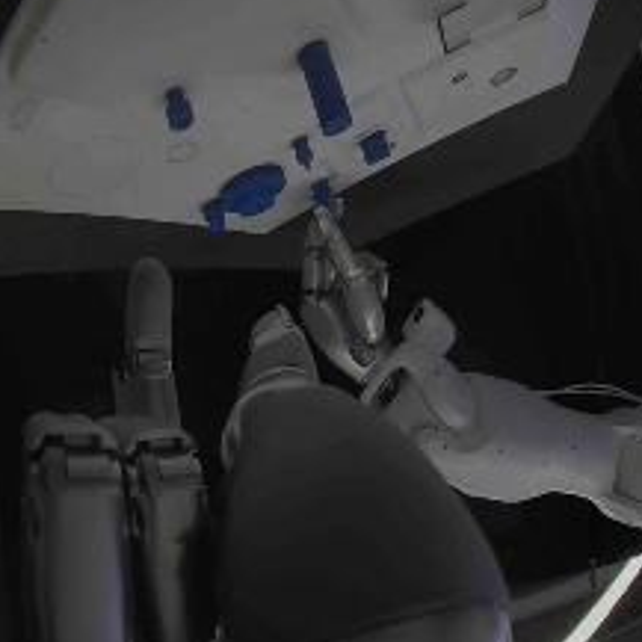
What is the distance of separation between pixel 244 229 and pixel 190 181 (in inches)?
6.25

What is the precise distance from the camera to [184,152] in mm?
259

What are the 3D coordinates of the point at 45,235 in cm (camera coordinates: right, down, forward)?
(-22.3, -6.4, 27.2)

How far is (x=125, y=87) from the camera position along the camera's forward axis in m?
0.16

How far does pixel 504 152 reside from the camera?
542 millimetres

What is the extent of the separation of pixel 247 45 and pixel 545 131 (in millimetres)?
492

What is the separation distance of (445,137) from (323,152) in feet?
0.53

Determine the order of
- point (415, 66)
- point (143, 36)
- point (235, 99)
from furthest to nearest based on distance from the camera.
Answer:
point (415, 66)
point (235, 99)
point (143, 36)

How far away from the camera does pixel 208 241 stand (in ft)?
1.51

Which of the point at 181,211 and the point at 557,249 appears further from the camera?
the point at 557,249

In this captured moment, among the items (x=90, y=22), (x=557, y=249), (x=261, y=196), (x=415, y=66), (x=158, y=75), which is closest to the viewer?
(x=90, y=22)

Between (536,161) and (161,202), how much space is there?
62.3cm

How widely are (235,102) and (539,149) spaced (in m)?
0.56

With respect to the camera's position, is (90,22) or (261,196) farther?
(261,196)

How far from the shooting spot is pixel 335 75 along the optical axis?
0.629 feet

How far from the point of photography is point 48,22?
4.16 inches

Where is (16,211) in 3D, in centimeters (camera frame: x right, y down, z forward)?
(-21.1, -7.0, 22.2)

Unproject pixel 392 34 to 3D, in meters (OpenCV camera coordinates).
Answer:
(0.049, -0.140, 0.225)

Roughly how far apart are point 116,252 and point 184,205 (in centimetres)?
9.9

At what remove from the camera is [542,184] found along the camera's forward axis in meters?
1.26

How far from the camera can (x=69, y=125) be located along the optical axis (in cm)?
17.7

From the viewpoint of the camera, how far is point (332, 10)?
0.569 ft

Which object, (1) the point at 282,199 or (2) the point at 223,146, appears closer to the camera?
(2) the point at 223,146
